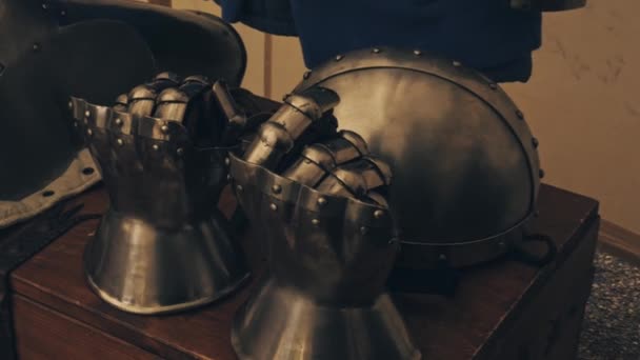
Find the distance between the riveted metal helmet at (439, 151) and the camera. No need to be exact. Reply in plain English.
Somewhere near 120cm.

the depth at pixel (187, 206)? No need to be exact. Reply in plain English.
It's roughly 116cm from the lens.

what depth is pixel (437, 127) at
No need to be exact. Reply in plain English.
Depth: 120cm.

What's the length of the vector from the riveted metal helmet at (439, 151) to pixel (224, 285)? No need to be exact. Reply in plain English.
Roughly 25cm.

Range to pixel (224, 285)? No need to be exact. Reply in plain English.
It's roughly 120cm from the lens.

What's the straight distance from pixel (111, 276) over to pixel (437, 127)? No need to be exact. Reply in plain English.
About 35cm apart.

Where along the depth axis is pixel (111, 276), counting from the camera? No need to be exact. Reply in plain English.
The depth is 118cm.

